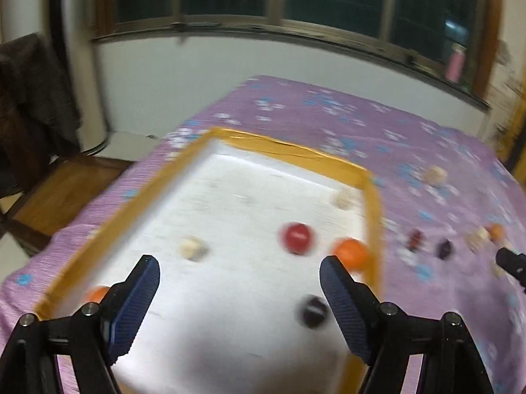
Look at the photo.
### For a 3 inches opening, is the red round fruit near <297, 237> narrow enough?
yes

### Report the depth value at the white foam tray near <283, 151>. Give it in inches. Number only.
12.3

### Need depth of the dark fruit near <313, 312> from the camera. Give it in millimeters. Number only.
167

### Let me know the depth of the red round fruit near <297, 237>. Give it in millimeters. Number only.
217

